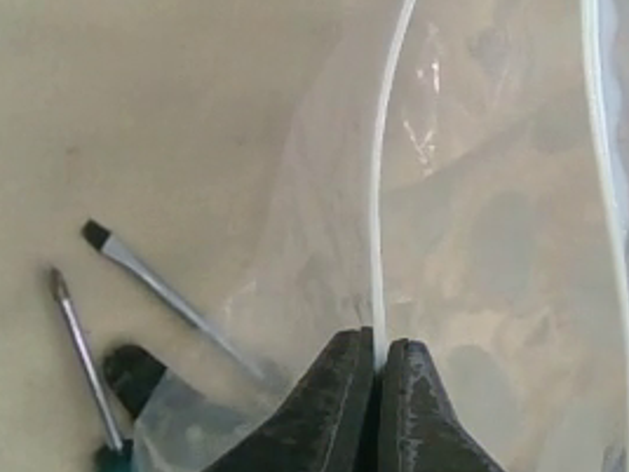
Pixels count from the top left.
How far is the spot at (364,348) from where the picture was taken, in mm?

136mm

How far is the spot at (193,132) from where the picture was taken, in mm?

369mm

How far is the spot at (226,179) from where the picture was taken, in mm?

383mm

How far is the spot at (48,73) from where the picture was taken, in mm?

327mm

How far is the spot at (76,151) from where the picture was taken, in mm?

341mm

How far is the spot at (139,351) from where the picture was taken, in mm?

372mm

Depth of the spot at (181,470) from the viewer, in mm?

390mm

